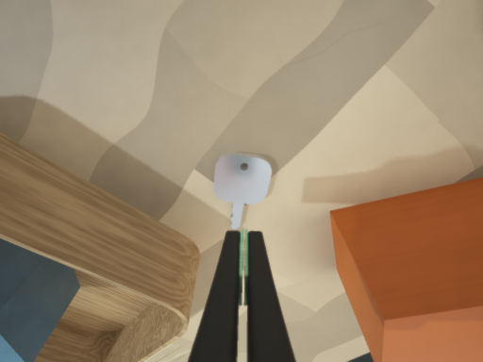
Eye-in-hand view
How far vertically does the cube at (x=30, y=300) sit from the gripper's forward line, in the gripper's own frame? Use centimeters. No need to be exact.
4 centimeters down.
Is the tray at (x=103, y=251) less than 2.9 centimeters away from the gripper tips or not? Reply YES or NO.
NO.
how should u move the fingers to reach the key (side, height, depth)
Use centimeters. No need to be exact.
0 centimeters left, 1 centimeter up, 3 centimeters forward.
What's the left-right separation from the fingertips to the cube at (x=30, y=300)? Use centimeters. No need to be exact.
11 centimeters left.
